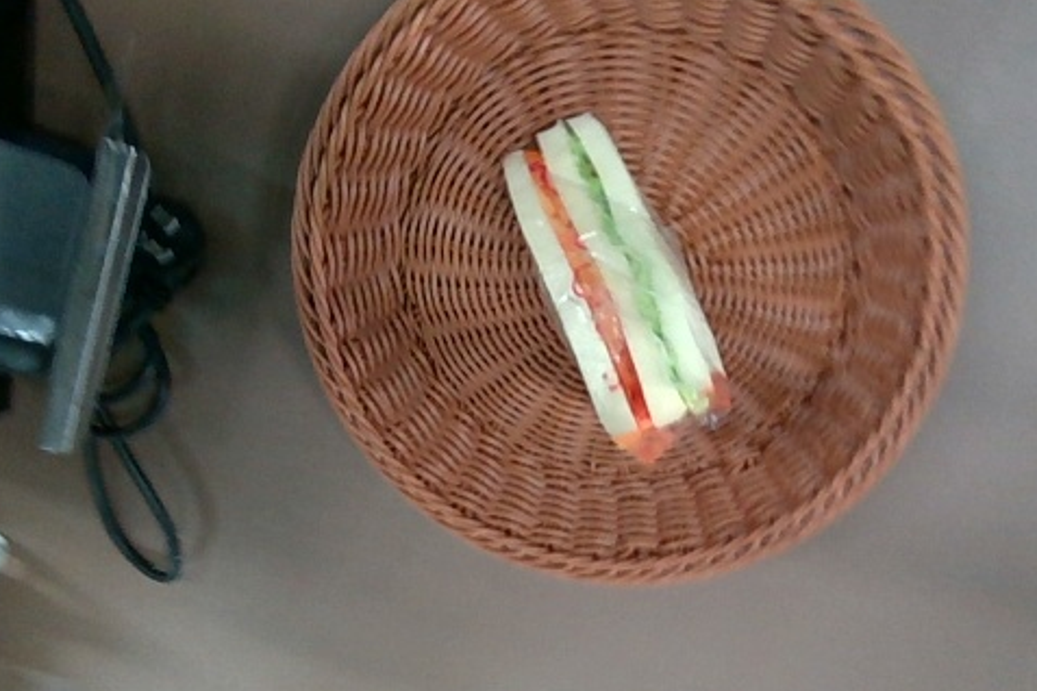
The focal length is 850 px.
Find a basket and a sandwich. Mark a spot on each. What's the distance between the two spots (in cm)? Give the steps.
Basket: pixel (807, 172), depth ≈ 39.1 cm
Sandwich: pixel (620, 287), depth ≈ 34.0 cm
Offset in the image plane ≈ 10.9 cm
Depth offset = 39.1 - 34.0 = 5.1 cm
Straight-line distance = sqrt(offset in the image plane^2 + depth offset^2) = sqrt(10.9^2 + 5.1^2) = 12.0 cm
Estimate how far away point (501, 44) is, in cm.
37.1
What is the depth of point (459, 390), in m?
0.446
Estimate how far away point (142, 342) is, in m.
0.458
